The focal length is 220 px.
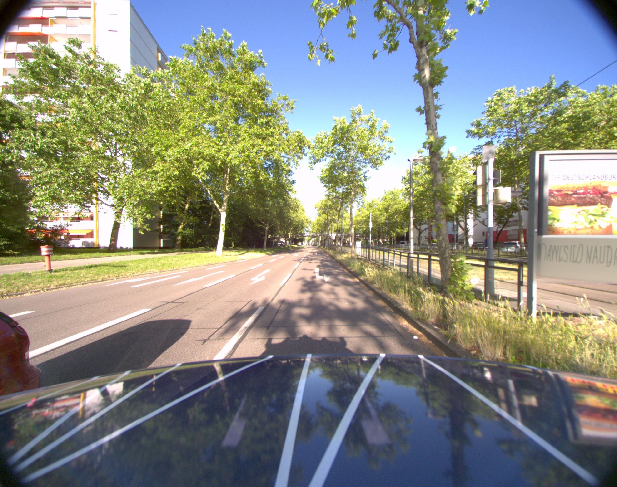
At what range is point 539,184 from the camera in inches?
124

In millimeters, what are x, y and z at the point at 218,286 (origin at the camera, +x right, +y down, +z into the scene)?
(-3874, 1724, 9203)

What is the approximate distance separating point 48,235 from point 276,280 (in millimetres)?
20560

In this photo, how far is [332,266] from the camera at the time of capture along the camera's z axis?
15166 millimetres

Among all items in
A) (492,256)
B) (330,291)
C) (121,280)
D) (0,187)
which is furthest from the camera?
(0,187)

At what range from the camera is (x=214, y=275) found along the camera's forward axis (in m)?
12.5

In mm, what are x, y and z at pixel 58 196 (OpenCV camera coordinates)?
(-16034, -3138, 13827)

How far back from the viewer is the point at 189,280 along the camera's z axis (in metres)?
10.6

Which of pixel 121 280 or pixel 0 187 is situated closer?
pixel 121 280

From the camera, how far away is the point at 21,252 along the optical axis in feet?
46.0

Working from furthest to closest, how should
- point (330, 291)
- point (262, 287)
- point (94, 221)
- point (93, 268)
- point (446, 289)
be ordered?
1. point (94, 221)
2. point (93, 268)
3. point (262, 287)
4. point (330, 291)
5. point (446, 289)

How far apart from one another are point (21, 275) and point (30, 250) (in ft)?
31.3

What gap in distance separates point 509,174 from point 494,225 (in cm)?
2396

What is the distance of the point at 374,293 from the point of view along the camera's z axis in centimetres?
650

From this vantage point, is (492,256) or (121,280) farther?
(121,280)

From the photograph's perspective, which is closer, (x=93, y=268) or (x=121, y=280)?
(x=121, y=280)

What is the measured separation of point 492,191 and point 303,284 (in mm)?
6758

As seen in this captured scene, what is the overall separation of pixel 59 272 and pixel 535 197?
673 inches

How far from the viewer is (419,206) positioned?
106ft

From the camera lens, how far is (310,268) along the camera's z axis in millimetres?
14602

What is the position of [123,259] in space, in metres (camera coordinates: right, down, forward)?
(-14.50, 1.02, 16.91)

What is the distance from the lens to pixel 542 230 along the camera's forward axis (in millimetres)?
3198

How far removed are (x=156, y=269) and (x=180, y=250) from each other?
17518mm
